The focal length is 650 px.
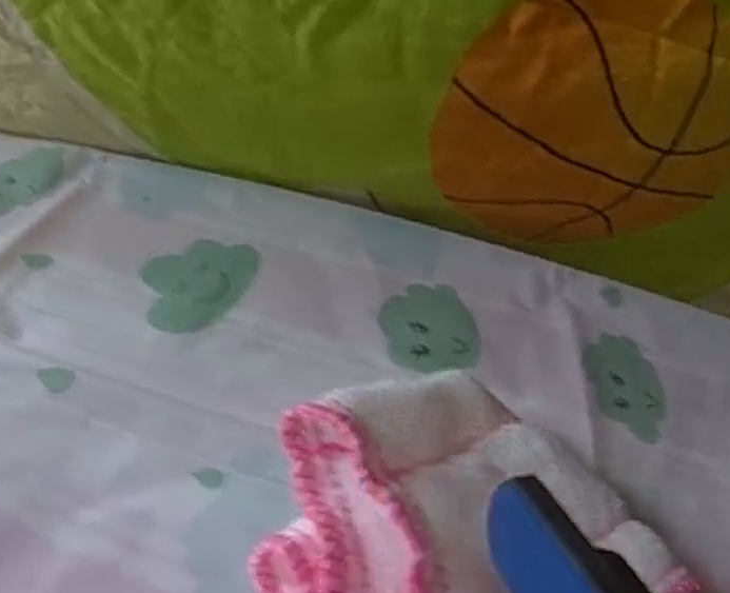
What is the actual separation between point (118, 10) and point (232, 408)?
0.178m

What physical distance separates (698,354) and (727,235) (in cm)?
6.2

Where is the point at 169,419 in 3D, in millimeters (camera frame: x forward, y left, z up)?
(196, 62, -40)

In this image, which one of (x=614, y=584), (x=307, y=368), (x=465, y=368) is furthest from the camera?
(x=465, y=368)

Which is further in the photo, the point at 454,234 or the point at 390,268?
the point at 454,234

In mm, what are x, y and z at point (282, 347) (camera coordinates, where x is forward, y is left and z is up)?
(239, 31, -19)

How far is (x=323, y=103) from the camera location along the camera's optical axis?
0.270m

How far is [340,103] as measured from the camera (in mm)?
269

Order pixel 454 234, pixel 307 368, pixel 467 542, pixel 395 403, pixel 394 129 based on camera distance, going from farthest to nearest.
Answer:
pixel 454 234 → pixel 394 129 → pixel 307 368 → pixel 395 403 → pixel 467 542

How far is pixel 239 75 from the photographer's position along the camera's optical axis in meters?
0.264

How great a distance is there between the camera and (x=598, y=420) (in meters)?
0.246

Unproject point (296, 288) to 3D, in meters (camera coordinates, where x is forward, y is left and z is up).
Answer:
(0.270, 0.029, 0.004)

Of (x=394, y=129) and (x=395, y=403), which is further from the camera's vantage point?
(x=394, y=129)

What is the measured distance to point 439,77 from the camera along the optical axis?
0.253m

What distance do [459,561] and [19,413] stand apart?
0.140 meters

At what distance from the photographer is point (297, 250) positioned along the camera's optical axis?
293 mm

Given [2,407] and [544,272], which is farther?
[544,272]

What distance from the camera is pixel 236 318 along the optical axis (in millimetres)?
245

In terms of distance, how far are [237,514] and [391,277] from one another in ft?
0.476

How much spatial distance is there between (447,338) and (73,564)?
170 millimetres

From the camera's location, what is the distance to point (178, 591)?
0.493 feet

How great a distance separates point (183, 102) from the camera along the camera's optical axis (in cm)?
28.0

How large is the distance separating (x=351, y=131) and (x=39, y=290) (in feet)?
0.493
